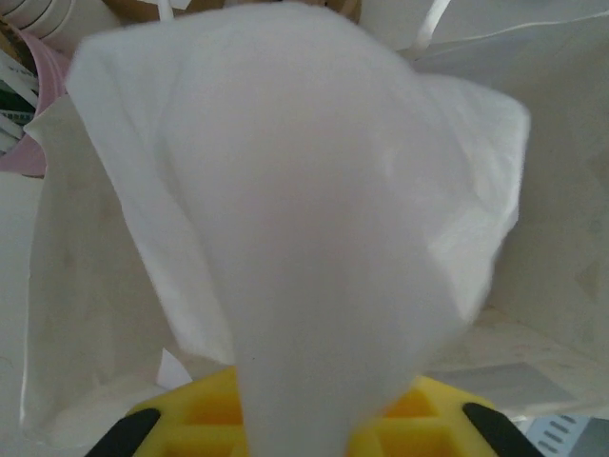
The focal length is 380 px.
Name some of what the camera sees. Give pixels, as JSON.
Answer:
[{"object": "napkin", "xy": [294, 190]}]

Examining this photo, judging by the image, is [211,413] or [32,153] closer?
[211,413]

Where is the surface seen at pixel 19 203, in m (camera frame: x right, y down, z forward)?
(-0.336, -0.029, 0.436)

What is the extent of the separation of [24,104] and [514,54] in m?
0.301

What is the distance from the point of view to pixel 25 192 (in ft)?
1.426

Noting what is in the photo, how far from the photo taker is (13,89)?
246 millimetres

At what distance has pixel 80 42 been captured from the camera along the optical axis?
1.098 ft

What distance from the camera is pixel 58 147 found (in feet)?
0.444

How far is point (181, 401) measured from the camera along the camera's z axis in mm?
66

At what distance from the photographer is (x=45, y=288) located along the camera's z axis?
13.2 cm

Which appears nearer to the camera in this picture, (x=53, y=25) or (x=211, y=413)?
(x=211, y=413)

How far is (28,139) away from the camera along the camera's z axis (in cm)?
26.3

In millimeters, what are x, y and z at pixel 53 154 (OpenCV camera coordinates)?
(-91, -27, 134)

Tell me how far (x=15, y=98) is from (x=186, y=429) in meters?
0.294

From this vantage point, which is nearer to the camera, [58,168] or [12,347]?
[58,168]

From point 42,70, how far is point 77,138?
6.87 inches

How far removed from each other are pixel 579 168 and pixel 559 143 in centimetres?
1.4

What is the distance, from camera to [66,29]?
0.314 m
